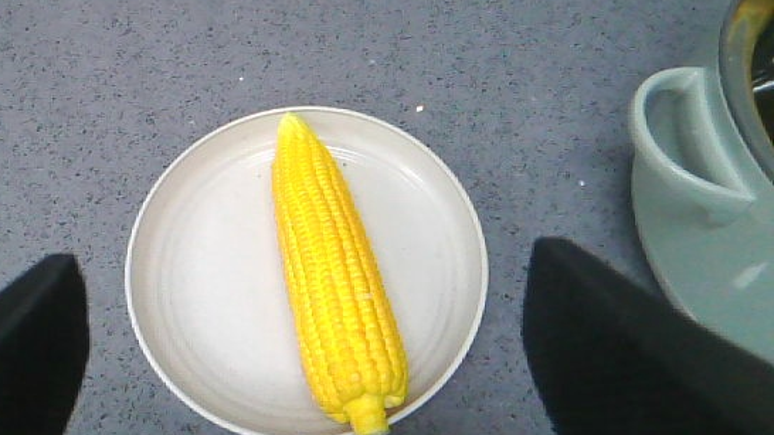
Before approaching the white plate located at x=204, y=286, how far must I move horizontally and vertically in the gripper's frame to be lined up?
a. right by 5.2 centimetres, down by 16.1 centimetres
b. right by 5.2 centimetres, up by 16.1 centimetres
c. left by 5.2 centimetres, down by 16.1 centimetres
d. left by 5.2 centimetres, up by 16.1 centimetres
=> c
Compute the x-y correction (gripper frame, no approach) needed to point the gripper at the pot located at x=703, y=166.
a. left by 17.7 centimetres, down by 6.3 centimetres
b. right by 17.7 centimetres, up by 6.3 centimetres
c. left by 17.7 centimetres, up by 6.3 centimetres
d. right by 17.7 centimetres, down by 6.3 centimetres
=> d
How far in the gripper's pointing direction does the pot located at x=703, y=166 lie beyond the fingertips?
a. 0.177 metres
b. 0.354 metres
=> a
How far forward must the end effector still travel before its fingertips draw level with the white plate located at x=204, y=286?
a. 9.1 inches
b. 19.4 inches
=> a
